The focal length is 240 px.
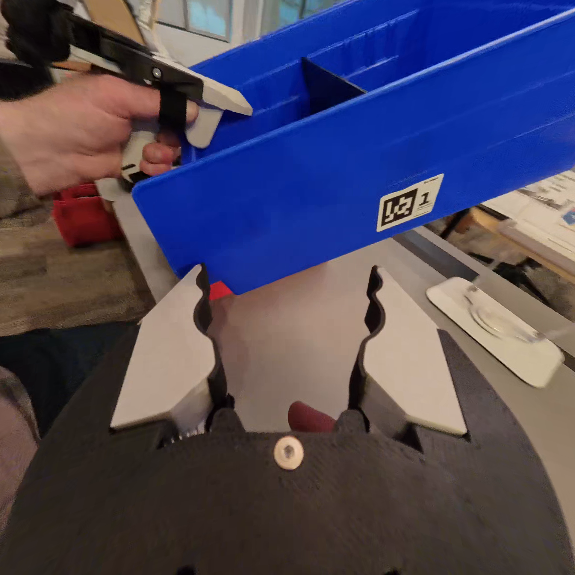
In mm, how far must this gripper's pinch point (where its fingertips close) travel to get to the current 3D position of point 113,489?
124

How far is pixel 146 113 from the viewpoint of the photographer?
0.211m

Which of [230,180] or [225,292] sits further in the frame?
[225,292]

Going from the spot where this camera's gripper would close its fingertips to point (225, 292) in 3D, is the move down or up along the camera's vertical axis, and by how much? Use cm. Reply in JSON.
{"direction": "down", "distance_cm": 2.1}

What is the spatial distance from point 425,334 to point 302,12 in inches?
245.69

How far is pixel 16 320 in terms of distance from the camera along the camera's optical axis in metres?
0.956

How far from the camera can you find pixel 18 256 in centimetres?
116.1

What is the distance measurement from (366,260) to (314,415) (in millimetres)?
368

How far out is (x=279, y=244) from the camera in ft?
0.518

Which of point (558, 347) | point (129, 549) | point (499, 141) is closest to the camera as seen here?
point (129, 549)

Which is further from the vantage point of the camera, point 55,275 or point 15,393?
point 55,275

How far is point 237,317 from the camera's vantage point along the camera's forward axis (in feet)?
1.174

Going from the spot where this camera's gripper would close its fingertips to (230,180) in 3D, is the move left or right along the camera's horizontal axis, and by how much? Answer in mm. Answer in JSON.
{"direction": "left", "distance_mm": 28}

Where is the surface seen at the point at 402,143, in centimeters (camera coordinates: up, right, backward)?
(7.8, 6.3, -13.1)

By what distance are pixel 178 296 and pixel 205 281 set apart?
2.4 centimetres

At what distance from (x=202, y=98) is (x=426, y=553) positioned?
0.977 feet

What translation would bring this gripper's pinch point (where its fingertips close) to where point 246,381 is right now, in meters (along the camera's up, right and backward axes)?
(-0.130, -0.050, -0.143)

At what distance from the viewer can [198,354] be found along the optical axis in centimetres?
7.5

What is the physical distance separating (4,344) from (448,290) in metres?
0.721

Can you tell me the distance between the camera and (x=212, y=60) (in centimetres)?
22.8

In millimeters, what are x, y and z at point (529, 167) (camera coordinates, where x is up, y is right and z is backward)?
(84, 169, -169)

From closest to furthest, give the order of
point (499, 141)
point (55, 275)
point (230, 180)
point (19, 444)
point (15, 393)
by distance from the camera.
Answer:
point (230, 180), point (499, 141), point (19, 444), point (15, 393), point (55, 275)

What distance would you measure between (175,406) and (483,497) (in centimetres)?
6.9

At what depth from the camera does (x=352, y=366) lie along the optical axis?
1.126 ft

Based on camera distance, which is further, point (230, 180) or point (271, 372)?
point (271, 372)

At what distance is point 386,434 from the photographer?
0.067m

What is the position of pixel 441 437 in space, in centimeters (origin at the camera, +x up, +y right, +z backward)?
(-3.5, 3.6, -5.7)
